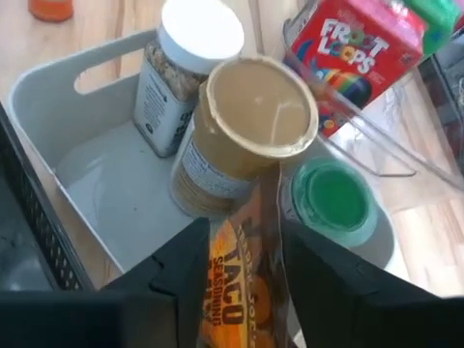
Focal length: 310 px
> Left or right: in which direction does the green-lidded jar located at (328, 201) need to move to be horizontally centred, with the camera kept still? Format: JSON
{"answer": "left"}
> quick one: in the image, would the brown-lidded can go down or up to get to the white-lidded jar located at (199, 40)? Format: JSON
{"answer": "up"}
> Keeping the red cereal carton located at (356, 46) where it is, which way must the white-lidded jar located at (199, 40) be moved to reach it, right or left? Format: JSON
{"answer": "right"}
